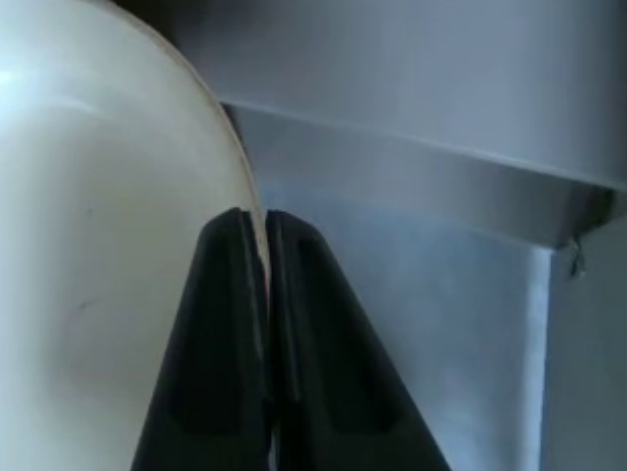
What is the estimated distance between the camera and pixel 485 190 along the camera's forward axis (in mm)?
797

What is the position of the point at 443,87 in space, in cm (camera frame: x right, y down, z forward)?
(10.3, -12.0, 56.2)

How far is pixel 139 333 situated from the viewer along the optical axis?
166 millimetres

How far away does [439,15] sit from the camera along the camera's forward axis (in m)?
0.571

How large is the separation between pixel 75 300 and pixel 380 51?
1.490 feet

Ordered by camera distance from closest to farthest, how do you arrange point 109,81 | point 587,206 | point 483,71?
point 109,81
point 483,71
point 587,206

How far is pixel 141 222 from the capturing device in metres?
0.169

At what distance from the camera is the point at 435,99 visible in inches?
22.09

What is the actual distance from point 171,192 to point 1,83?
59 mm

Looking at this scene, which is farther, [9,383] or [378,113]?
[378,113]

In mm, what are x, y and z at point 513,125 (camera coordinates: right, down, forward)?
(154, -86, 550)

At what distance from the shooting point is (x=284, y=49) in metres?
0.584

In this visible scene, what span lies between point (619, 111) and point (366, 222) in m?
0.428

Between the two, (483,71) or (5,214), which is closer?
(5,214)

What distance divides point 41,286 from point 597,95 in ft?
1.595

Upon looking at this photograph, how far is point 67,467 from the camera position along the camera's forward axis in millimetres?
163

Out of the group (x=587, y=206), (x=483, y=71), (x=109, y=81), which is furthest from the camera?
(x=587, y=206)

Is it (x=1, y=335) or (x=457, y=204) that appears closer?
(x=1, y=335)

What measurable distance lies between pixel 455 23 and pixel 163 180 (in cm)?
45.7

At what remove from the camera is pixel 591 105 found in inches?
21.41

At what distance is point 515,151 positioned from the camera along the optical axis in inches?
21.51

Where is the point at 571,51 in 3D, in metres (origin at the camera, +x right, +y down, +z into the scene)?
(0.198, -0.143, 0.552)

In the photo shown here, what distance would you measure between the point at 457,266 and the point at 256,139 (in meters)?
0.316
